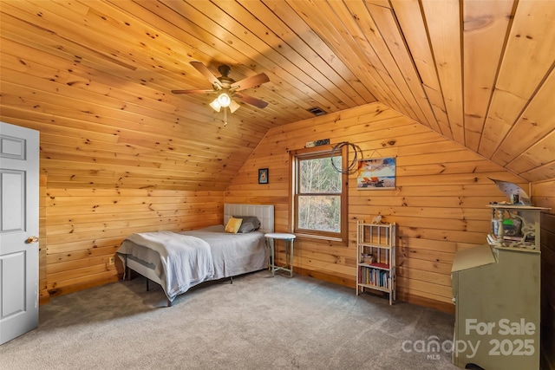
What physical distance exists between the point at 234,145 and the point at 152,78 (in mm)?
2061

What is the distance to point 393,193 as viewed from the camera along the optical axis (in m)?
3.45

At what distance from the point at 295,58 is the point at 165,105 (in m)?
1.82

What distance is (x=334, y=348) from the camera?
2318 millimetres

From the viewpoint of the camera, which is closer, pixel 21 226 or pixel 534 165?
pixel 534 165

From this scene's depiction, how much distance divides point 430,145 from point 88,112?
4.00m

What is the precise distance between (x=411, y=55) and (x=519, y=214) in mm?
1808

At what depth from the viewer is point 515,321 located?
1981 millimetres

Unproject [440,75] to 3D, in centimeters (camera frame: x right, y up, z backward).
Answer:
(83, 55, -132)

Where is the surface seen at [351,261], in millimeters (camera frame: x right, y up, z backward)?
(1079, -1110, -3793)

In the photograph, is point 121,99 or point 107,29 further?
point 121,99

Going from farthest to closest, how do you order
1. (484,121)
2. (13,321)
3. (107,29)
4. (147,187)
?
1. (147,187)
2. (13,321)
3. (107,29)
4. (484,121)

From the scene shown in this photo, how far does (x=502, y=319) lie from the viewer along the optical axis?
2018mm

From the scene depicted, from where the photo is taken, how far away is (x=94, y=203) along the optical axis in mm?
3916

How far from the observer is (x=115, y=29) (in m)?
2.00

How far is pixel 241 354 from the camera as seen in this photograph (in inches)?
87.8

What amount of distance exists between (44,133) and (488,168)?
4900 millimetres

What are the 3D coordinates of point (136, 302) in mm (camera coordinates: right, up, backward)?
(-1757, -1471, -3250)

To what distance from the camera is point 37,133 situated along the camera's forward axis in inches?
104

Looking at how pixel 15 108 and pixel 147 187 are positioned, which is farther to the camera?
pixel 147 187

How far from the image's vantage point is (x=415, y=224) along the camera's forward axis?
10.7ft

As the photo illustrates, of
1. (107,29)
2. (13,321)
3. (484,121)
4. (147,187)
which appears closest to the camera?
(484,121)

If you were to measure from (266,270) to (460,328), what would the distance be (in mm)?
2949
